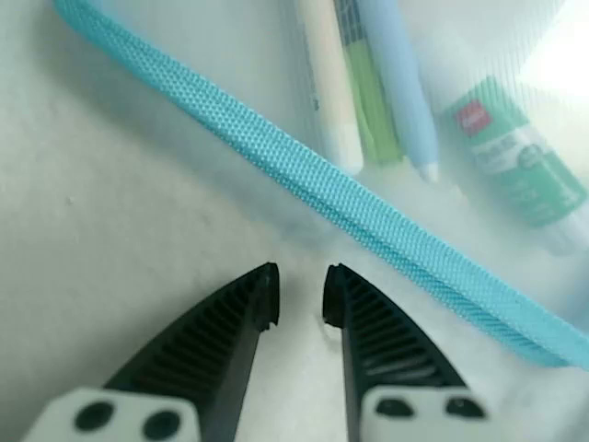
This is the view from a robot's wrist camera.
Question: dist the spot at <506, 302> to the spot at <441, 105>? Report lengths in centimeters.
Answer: Approx. 7.6 cm.

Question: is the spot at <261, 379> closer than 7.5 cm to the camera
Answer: No.

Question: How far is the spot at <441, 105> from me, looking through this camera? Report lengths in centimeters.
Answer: Approx. 15.8 cm.

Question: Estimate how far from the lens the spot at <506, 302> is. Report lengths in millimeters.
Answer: Approx. 146 mm.

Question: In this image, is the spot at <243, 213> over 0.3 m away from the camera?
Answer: No.

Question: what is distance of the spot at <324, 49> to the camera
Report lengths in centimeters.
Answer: Approx. 14.5 cm.

